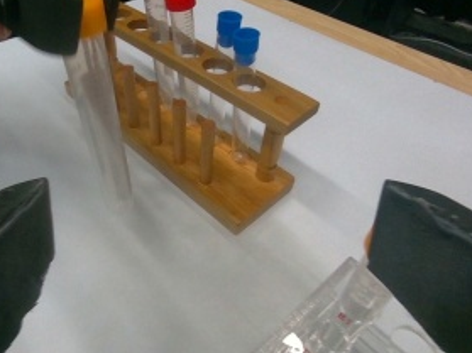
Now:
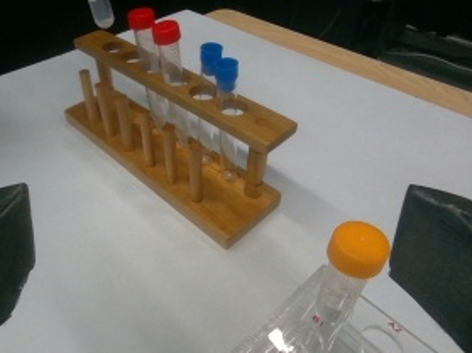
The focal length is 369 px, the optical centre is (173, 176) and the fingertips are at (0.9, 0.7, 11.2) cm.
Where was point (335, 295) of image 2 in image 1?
[364, 291]
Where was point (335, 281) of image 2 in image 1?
[364, 276]
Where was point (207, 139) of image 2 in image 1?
[217, 117]
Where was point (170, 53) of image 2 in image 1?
[182, 21]
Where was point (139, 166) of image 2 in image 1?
[144, 144]
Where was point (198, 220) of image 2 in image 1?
[207, 203]
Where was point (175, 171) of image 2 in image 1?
[183, 150]
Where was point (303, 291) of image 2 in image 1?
[328, 285]
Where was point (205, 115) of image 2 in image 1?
[220, 91]
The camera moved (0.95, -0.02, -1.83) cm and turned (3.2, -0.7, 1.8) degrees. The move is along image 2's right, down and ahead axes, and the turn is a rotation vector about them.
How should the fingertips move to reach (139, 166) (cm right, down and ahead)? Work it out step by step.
In image 1: (144, 144)
Lens distortion: small
Without the rotation = (144, 144) rotated by (-3.2, 0.7, -1.8) degrees = (148, 166)
Parallax in x = 148 − 139 = 9 px, too small to triangulate
Estimated depth ≈ 33.6 cm
Right of the camera = (x − centre x) × depth / focal length = (139 − 173) × 33.6 / 369 = -3.1 cm
Down from the camera = (y − centre y) × depth / focal length = (166 − 176) × 33.6 / 369 = -0.9 cm
From the fingertips = (right, down, depth) − fingertips = (-3.1, -0.9, 33.6) − (0.9, 0.7, 11.2) = (-4.0, -1.6, 22.4) cm
Between the fingers? no
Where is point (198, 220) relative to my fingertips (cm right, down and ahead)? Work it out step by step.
In image 1: (207, 203)
Lens distortion: small
Without the rotation = (207, 203) rotated by (-3.2, 0.7, -1.8) degrees = (213, 223)
Parallax in x = 213 − 198 = 15 px
Pixels from centre = 213 − 173 = 40 px
Depth = (focal length × move right − pixels from centre × move ahead) / parallax = (369 × 0.95 − 40 × (-1.83)) / 15 = (350.55 − (-73.2)) / 15 = 423.75 / 15 = 28.2 cm
Right of the camera = (x − centre x) × depth / focal length = (198 − 173) × 28.2 / 369 = 1.9 cm
Down from the camera = (y − centre y) × depth / focal length = (220 − 176) × 28.2 / 369 = 3.4 cm
From the fingertips = (right, down, depth) − fingertips = (1.9, 3.4, 28.2) − (0.9, 0.7, 11.2) = (1.0, 2.7, 17.0) cm
Between the fingers? no
